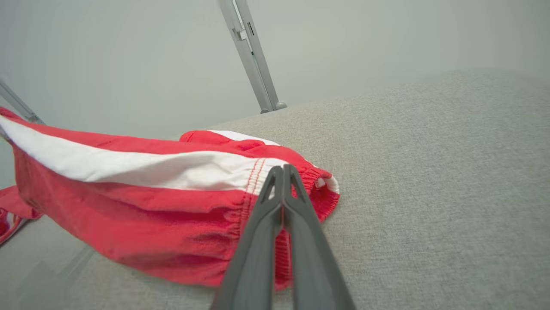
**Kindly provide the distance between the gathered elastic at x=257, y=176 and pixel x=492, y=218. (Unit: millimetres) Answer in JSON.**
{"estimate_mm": 186}

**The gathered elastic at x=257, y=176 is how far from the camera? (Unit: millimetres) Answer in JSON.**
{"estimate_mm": 122}

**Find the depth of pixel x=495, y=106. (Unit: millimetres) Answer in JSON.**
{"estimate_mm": 250}

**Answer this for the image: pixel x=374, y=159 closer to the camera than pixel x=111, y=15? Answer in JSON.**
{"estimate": true}

